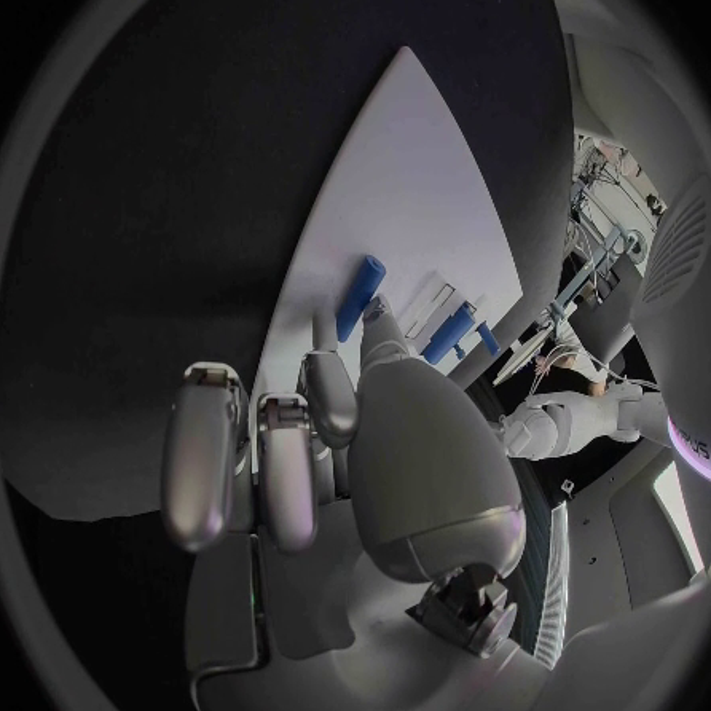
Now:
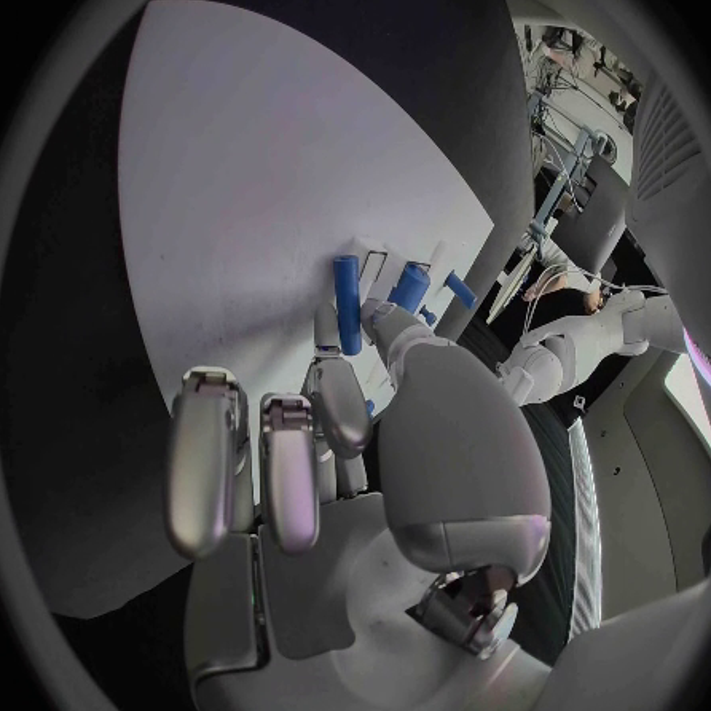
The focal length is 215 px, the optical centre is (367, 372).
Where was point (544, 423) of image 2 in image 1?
[530, 496]
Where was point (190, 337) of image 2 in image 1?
[317, 284]
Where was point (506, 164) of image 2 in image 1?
[543, 247]
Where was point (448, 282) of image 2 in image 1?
[479, 329]
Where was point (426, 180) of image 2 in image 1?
[488, 246]
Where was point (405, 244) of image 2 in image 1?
[461, 287]
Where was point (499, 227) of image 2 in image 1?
[526, 297]
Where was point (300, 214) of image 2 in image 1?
[416, 238]
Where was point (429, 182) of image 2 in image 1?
[489, 247]
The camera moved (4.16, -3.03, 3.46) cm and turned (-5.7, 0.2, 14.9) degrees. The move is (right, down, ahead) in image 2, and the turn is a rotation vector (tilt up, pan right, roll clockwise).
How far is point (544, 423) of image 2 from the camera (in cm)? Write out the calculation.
Match in image 1: (530, 496)
Lens distortion: too large to triangulate
Estimated depth ≈ 184.5 cm
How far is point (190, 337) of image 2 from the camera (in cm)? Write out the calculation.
Match in image 1: (317, 284)
Lens distortion: too large to triangulate
Estimated depth ≈ 7.9 cm
